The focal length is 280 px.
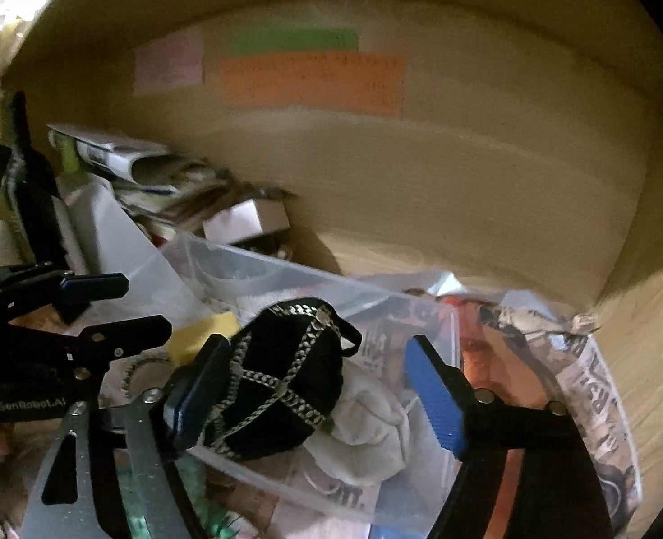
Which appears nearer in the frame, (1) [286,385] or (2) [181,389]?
(2) [181,389]

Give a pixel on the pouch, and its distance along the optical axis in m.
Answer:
[279, 377], 0.144 m

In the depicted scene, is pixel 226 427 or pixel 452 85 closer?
pixel 226 427

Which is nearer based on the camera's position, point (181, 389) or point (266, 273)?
point (181, 389)

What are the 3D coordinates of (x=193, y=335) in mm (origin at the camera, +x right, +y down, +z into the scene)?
(-108, 52, 195)

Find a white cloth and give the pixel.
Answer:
[370, 426]

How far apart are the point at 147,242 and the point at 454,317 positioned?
0.30 m

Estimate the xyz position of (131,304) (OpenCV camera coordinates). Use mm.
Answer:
(-212, 37, 241)

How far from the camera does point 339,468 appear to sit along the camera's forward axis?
0.478 feet

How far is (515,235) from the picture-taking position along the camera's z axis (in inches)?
10.06

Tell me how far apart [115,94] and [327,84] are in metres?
0.37

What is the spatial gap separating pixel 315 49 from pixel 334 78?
38 mm

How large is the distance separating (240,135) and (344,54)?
0.501 ft

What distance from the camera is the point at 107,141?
0.20 m

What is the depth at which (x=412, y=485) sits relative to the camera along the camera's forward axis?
149 millimetres

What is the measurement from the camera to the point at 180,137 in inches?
12.20

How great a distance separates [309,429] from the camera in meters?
0.12

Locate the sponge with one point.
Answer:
[200,338]

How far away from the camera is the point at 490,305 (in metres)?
0.31

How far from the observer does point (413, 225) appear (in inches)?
11.49
